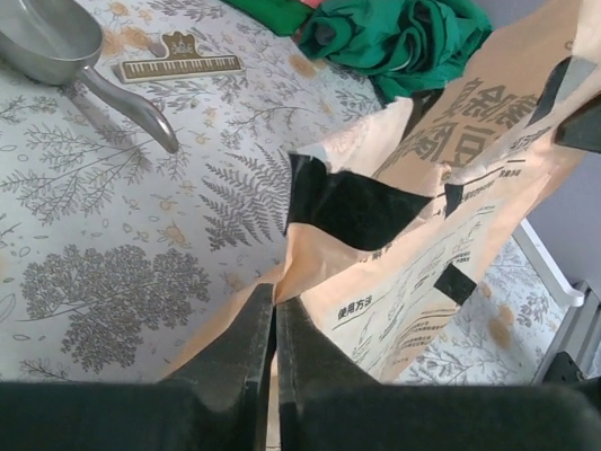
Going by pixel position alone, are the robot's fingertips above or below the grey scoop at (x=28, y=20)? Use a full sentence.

In the photo, the robot's fingertips are below the grey scoop at (x=28, y=20).

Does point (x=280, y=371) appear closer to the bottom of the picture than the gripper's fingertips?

Yes.

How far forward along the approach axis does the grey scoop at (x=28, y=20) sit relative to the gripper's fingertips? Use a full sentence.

Looking down the gripper's axis, the fingertips are behind the grey scoop at (x=28, y=20) by 29.9 cm.

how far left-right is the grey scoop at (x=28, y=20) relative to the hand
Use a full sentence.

With respect to the gripper tips, the lateral displacement of the grey scoop at (x=28, y=20) is 20.4 cm to the left.

